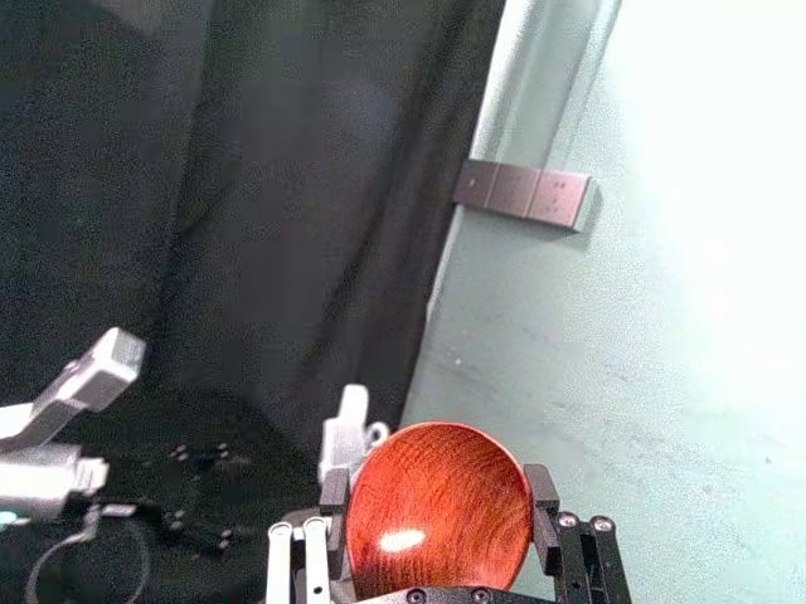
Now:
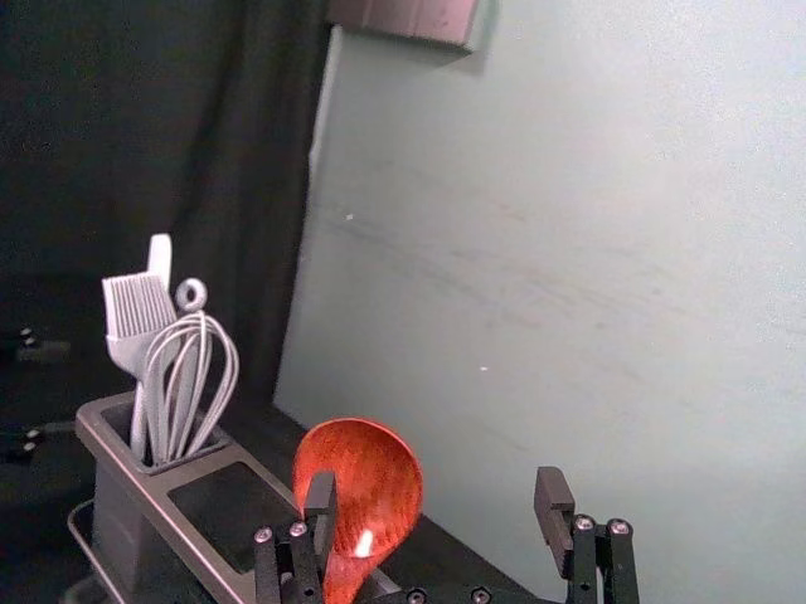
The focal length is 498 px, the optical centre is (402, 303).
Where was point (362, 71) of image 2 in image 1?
[478, 240]
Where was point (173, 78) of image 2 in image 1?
[329, 243]
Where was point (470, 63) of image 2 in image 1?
[576, 241]
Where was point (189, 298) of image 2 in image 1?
[375, 437]
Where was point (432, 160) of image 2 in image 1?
[539, 318]
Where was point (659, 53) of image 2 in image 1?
[751, 244]
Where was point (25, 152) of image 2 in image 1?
[214, 295]
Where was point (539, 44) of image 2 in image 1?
[639, 230]
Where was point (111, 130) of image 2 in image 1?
[277, 280]
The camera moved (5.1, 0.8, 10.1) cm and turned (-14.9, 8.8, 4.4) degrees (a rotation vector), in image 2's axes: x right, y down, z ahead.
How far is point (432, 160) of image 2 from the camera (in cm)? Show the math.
Match in image 1: (539, 318)
Lens distortion: small
Corrected for the turn = (539, 318) rotated by (14.9, -8.8, -4.4) degrees = (458, 180)
Disparity in x = 458 − 432 = 26 px
Pixels from centre = 458 − 402 = 56 px
Depth = (focal length × move right − pixels from centre × move ahead) / disparity = (498 × 5.1 − 56 × 10.1) / 26 = (2539.8 − 565.6) / 26 = 1974.2 / 26 = 75.9 cm
